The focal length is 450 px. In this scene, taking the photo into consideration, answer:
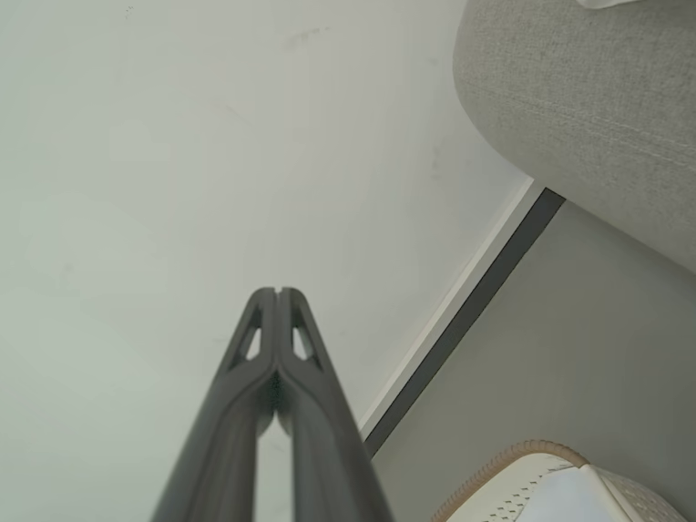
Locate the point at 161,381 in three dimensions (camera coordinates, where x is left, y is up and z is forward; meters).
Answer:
(0.296, -0.191, 0.661)

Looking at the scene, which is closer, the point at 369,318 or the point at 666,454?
the point at 666,454

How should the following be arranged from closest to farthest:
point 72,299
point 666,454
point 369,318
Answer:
point 666,454 < point 72,299 < point 369,318

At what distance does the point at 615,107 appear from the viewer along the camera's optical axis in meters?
0.243

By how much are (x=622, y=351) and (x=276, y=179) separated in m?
0.457

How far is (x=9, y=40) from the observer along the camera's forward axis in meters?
0.425

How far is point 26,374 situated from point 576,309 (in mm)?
791

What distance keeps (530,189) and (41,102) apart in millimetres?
631

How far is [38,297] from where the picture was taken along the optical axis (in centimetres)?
55.5

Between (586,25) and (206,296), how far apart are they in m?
0.518

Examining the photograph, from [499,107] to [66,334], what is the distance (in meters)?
0.614

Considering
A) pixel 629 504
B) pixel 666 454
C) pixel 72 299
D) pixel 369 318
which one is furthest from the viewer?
pixel 369 318

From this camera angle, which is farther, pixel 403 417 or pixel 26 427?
pixel 403 417

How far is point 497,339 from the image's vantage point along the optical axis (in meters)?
0.719

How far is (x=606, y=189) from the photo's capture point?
0.281 metres

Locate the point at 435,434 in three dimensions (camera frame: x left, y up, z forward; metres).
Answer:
(-0.144, -0.293, 0.766)

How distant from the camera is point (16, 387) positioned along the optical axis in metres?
0.607

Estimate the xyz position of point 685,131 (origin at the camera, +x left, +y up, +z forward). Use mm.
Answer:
(-143, 55, 208)

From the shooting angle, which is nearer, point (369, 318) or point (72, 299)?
point (72, 299)

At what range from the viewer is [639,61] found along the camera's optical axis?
226 millimetres

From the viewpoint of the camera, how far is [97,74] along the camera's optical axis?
0.461 m

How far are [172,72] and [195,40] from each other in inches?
1.69

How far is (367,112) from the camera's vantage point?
21.86 inches
